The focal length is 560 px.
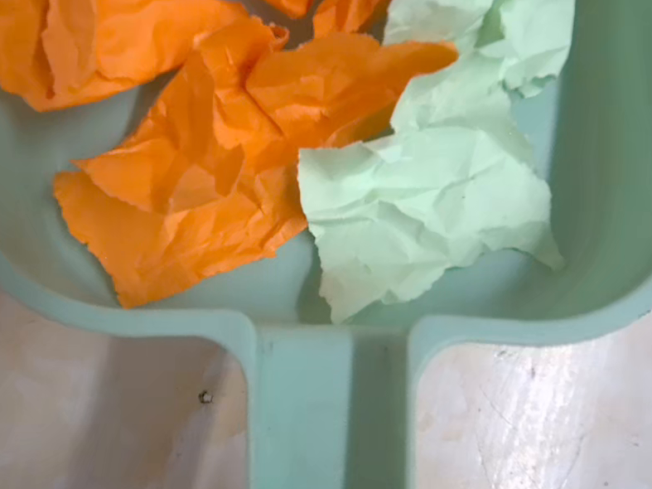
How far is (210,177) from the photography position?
0.357 ft

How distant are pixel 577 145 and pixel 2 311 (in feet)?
0.51

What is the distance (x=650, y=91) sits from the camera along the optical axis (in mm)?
117

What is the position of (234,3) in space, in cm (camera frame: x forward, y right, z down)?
(12.1, -2.0, -4.9)

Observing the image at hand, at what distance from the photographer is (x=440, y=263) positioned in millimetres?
125

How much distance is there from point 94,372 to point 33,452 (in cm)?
2.6

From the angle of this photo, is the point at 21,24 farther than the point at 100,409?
No

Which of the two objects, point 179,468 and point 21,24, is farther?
point 179,468

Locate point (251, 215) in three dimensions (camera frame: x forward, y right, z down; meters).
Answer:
(0.118, -0.016, -0.006)

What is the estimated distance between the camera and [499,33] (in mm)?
121

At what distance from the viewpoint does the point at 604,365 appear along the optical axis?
0.16 m

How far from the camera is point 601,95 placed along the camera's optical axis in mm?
128

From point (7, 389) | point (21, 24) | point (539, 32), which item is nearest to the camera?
point (21, 24)

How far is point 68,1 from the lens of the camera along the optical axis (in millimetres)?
102

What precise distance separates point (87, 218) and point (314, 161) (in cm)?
4.9

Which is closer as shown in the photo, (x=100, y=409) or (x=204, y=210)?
(x=204, y=210)

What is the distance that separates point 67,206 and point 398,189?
7.0 cm

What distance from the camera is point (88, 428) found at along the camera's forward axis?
15.3 cm

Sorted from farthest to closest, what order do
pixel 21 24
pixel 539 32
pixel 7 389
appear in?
pixel 7 389 → pixel 539 32 → pixel 21 24

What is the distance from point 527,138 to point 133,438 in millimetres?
127

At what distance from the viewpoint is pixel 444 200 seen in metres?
0.12

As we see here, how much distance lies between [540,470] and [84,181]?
13.8 centimetres

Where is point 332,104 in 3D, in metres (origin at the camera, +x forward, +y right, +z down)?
(0.114, 0.001, -0.027)
